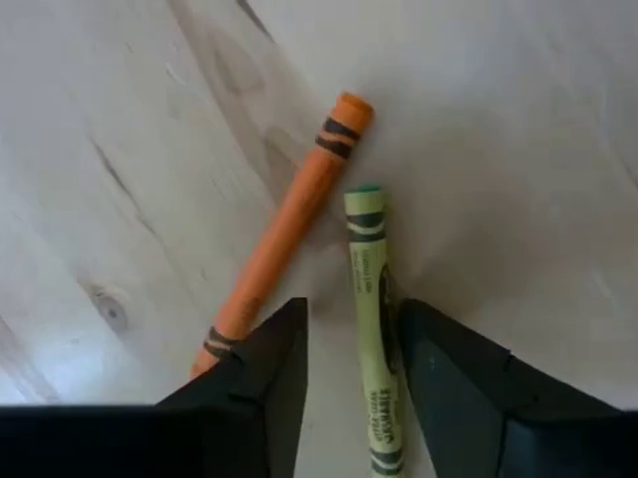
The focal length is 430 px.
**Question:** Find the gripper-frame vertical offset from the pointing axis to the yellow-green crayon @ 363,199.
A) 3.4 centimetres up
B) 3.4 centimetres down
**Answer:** A

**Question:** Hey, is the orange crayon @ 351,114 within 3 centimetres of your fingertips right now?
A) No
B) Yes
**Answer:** A

